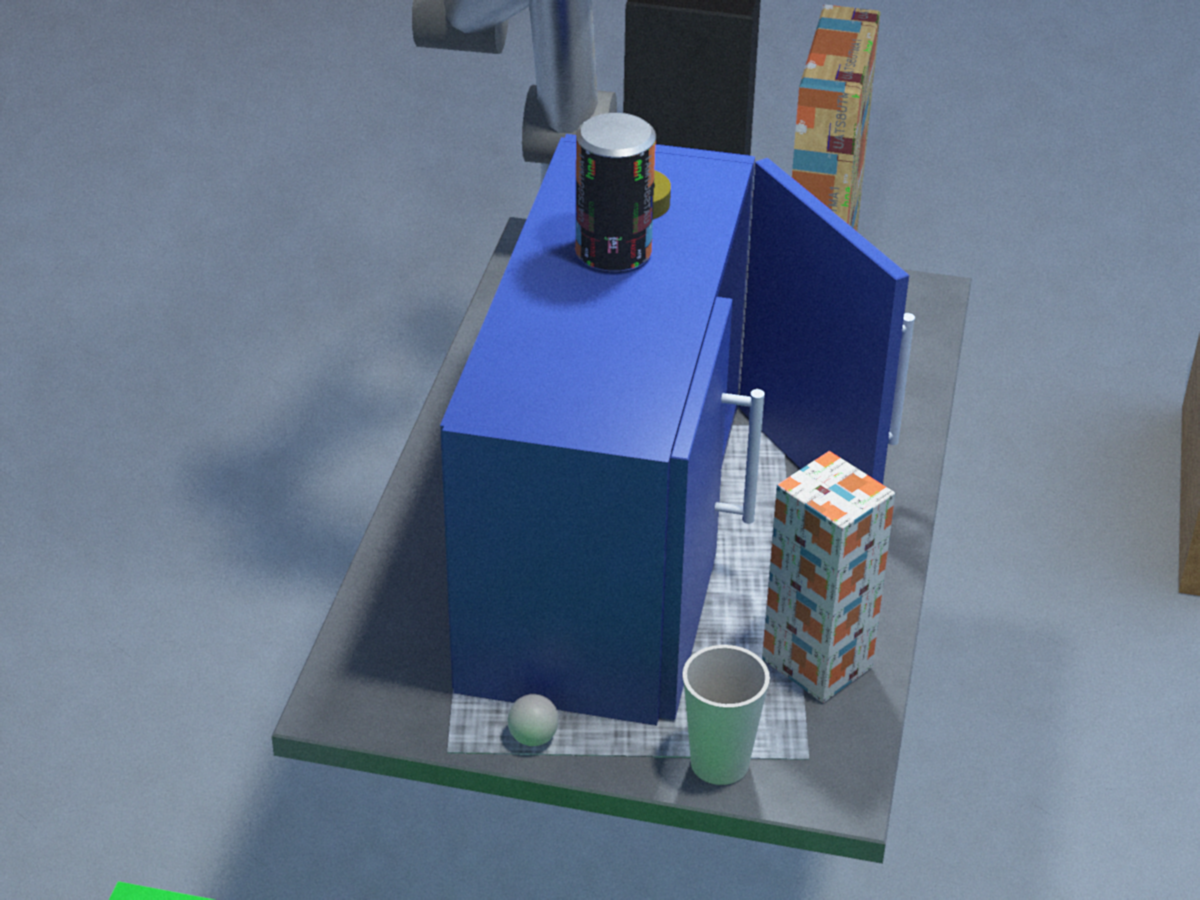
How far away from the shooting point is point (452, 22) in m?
2.183

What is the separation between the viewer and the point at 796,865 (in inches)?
108.71

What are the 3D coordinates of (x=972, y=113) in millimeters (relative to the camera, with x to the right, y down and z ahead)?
(727, -657, 4207)

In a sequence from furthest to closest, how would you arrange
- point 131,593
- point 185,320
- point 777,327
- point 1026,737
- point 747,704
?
point 185,320 > point 131,593 > point 1026,737 > point 777,327 > point 747,704

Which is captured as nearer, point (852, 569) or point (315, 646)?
point (852, 569)

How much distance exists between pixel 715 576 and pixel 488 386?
365mm

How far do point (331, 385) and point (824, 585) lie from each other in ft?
6.119

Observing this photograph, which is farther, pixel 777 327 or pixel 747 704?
pixel 777 327

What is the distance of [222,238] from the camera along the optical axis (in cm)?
384.3

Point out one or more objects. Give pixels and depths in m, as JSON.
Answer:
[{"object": "ball", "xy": [533, 720], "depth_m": 1.782}, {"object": "box", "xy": [826, 575], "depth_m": 1.766}]

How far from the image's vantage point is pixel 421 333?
363.1 centimetres

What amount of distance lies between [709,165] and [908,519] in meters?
0.385

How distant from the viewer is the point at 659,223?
74.62 inches

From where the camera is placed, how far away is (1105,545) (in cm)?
324.1

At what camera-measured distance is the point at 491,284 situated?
232.8 cm

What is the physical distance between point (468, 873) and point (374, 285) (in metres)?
1.309

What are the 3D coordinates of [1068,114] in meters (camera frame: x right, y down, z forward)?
(0.915, -0.655, 4.209)

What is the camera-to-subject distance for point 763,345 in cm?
207.4
